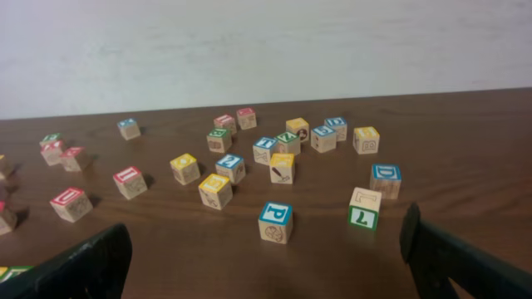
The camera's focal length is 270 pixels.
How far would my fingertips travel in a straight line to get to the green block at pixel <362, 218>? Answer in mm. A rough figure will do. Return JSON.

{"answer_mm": 230}

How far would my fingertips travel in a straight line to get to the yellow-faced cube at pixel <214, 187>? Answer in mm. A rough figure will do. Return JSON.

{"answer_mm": 248}

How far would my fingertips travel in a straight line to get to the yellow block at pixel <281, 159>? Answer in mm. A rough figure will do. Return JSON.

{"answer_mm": 278}

